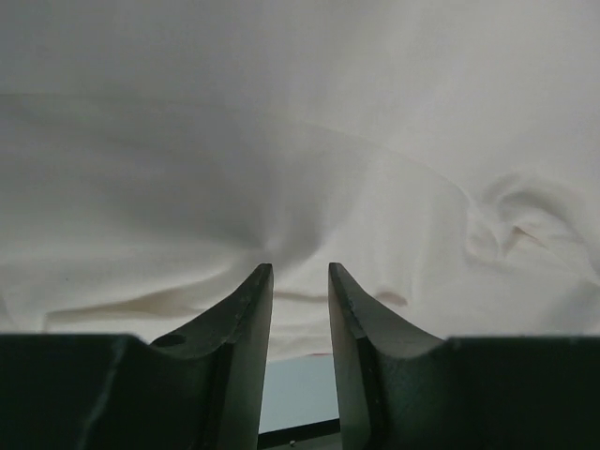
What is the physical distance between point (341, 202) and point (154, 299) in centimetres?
8.7

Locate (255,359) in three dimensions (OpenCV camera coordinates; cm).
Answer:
(-1.2, 3.4, 9.2)

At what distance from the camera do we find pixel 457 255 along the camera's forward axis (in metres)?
0.208

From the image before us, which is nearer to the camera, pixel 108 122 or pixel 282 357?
pixel 108 122

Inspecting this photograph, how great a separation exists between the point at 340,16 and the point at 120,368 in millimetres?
98

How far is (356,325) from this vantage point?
0.083 m

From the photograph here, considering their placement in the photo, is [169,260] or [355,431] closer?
[355,431]

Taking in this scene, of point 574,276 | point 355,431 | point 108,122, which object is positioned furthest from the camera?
point 574,276

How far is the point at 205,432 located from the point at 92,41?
88 mm

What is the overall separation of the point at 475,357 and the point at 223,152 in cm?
9.9

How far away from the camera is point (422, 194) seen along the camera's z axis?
163mm

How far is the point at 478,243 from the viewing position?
204 mm

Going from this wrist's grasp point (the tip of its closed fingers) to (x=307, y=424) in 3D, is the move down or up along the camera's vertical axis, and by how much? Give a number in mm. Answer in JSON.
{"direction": "down", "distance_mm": 174}

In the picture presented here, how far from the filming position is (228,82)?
0.102m

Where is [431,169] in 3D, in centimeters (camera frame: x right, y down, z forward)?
(5.4, -2.3, 15.1)

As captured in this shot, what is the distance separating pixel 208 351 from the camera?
61 mm

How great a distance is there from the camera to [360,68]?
10.9 centimetres

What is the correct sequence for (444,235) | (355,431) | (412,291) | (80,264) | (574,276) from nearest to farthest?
(355,431) < (80,264) < (444,235) < (412,291) < (574,276)

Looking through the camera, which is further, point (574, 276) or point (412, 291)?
point (574, 276)

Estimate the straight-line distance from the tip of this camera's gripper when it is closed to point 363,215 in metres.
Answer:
0.037

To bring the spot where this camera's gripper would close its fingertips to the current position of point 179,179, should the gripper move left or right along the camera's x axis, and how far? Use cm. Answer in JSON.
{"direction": "left", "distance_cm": 3.8}

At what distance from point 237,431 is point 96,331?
10.6 centimetres

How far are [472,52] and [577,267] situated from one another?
254mm

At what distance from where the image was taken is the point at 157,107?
10.0cm

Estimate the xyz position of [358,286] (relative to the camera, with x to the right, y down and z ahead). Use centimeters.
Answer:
(1.7, 1.9, 11.5)

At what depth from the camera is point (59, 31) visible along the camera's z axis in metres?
0.082

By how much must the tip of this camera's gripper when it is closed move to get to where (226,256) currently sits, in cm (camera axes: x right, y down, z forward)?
(-2.9, -0.5, -0.4)
